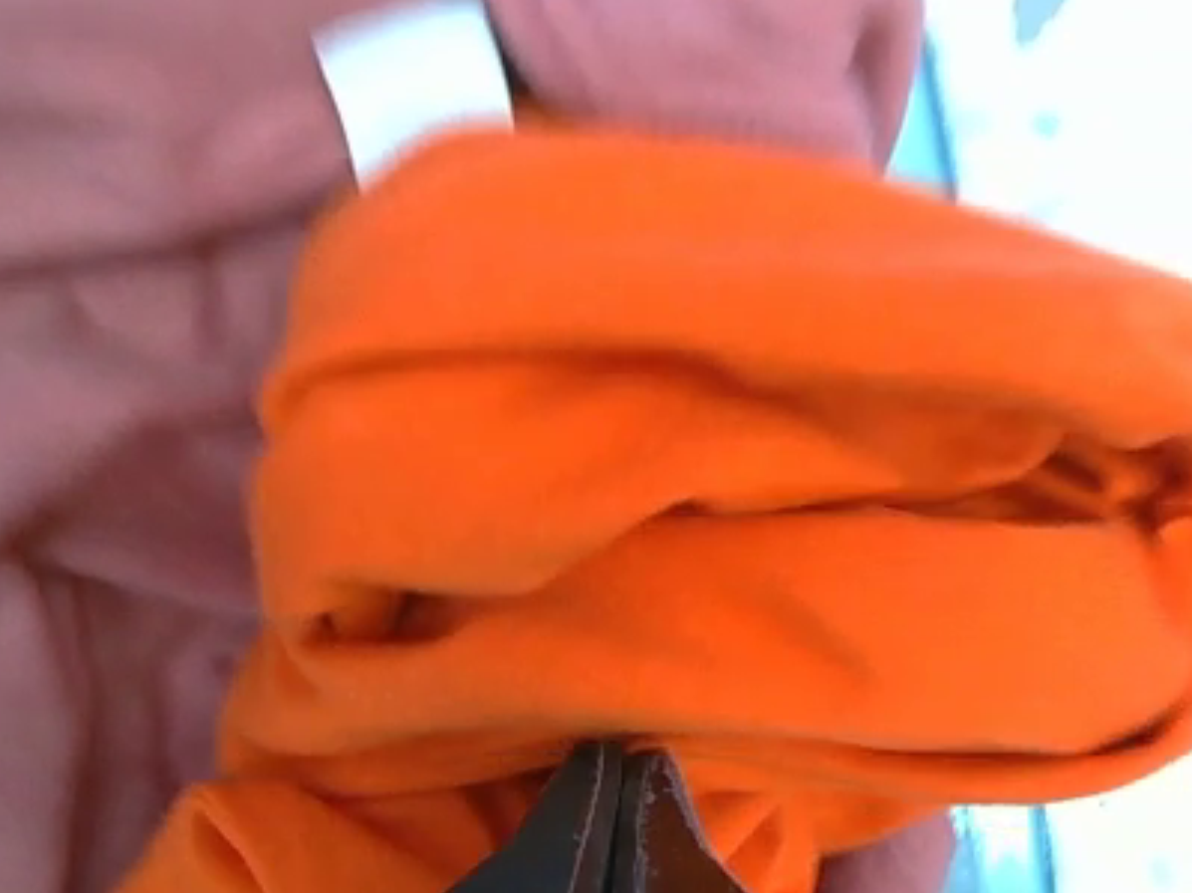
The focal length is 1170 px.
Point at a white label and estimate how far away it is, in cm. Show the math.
Location: (413, 70)
Edge pixels: (334, 108), (496, 54)
Apparent size = √((496 − 334)² + (108 − 54)²) = 171 px
Physical size ≈ 2.5 cm
Distance from the camera = focal length × physical size / apparent size = 1170 × 2.5 / 171 = 17.1 cm
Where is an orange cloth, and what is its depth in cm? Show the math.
Location: (891, 503)
Edge pixels: (254, 512), (1076, 793)
Apparent size = √((1076 − 254)² + (793 − 512)²) = 869 px
Physical size ≈ 10.8 cm
Distance from the camera = focal length × physical size / apparent size = 1170 × 10.8 / 869 = 14.5 cm
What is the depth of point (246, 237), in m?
0.181
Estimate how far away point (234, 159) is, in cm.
16.7
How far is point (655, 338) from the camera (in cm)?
12.9
